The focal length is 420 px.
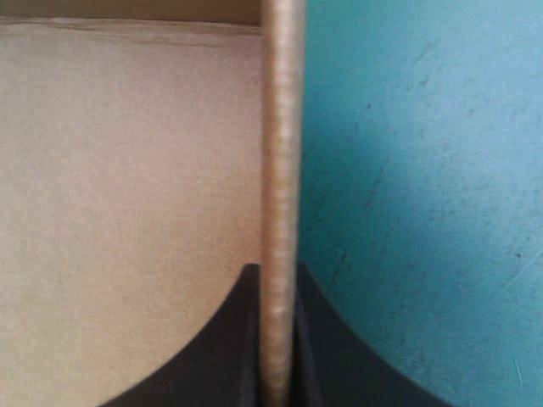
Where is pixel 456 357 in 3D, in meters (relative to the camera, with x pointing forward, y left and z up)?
(0.220, -0.097, -0.090)

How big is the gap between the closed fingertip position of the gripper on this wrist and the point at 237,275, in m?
0.07

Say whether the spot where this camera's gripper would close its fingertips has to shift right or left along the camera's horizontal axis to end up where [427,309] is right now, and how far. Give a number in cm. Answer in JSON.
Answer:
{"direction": "right", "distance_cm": 8.3}

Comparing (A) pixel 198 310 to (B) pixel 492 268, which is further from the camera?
(B) pixel 492 268

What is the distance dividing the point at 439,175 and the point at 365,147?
1.71 inches

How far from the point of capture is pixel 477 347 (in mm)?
217

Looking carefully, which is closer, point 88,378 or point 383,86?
point 88,378

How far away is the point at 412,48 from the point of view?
24.2 cm

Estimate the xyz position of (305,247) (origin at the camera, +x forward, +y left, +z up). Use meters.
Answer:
(0.257, -0.021, -0.039)

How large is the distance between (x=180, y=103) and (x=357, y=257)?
13.4 centimetres

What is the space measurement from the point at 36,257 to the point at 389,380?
0.630 feet

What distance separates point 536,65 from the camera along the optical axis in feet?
0.71

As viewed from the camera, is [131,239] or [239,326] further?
[131,239]

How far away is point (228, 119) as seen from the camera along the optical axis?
0.18 meters

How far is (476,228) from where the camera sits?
0.727 ft

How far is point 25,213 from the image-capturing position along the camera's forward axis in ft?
0.67

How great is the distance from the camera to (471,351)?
21.8 centimetres

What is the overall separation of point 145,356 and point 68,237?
0.07 m

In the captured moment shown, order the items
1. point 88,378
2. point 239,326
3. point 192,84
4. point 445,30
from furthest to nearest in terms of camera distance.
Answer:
point 445,30, point 88,378, point 192,84, point 239,326

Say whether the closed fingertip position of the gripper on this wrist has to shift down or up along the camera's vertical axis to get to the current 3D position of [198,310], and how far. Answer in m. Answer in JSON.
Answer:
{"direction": "down", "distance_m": 0.026}

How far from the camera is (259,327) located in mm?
85

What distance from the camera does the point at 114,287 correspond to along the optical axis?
0.655 ft

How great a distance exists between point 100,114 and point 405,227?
16.8 centimetres

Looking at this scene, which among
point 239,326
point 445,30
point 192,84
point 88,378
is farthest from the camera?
point 445,30

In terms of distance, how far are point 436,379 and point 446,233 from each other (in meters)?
0.08

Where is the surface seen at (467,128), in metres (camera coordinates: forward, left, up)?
(0.227, -0.106, 0.030)

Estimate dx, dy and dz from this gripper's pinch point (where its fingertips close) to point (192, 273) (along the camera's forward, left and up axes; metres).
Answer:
(0.068, 0.037, -0.009)
